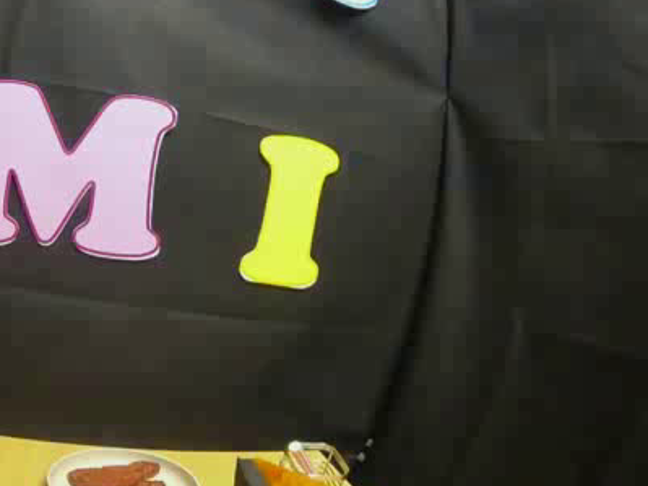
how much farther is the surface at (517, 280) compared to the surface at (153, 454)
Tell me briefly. Measured from the camera, the surface at (517, 280) sits behind the surface at (153, 454) by 36.7 centimetres.
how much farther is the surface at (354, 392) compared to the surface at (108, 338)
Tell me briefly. Measured from the camera, the surface at (354, 392) sits behind the surface at (108, 338) by 25.9 centimetres.
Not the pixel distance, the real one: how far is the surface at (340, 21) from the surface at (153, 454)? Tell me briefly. Measured point to point, the surface at (340, 21) and the surface at (153, 454) are 98.9 centimetres apart.
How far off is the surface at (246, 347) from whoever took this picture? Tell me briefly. From where the picture was taken, the surface at (246, 347) is about 94.5 centimetres away.
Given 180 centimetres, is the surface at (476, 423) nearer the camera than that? yes
